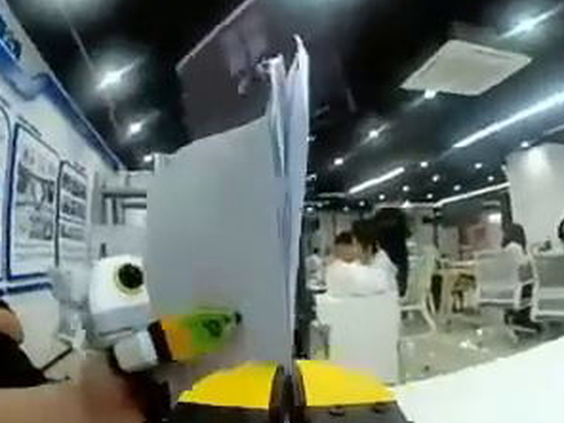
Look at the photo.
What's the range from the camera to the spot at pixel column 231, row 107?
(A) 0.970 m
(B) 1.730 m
A
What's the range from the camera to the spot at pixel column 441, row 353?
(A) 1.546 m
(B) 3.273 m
B
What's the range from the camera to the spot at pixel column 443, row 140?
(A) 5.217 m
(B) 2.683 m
A
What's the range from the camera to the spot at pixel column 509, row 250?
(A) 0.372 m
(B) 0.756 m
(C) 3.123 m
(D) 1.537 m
C
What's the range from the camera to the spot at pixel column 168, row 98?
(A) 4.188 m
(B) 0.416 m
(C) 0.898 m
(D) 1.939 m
A
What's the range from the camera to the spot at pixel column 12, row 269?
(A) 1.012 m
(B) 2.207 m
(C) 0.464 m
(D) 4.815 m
B
